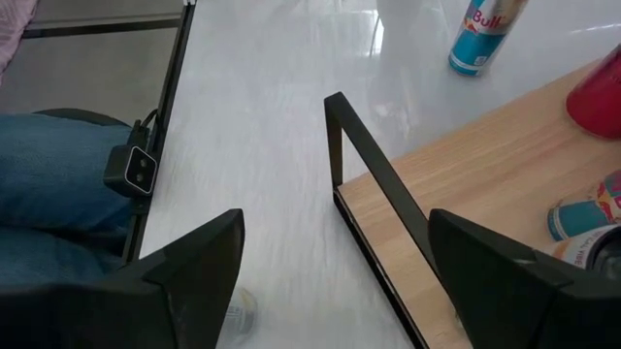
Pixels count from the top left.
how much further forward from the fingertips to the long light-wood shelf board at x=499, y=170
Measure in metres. Around 0.176m to go.
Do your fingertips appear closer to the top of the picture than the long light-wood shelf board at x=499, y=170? No.
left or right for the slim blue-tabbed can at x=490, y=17 Pretty sure it's right.
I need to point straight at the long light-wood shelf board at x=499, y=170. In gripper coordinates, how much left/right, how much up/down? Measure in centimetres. Move 16.4cm right and 4.2cm down.
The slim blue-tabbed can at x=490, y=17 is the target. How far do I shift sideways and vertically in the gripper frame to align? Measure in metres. Move 0.179m right and 0.093m up.
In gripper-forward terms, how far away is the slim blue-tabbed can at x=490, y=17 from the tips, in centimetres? The slim blue-tabbed can at x=490, y=17: 26.9cm.
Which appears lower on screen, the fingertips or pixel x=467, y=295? Pixel x=467, y=295 is lower in the photo.
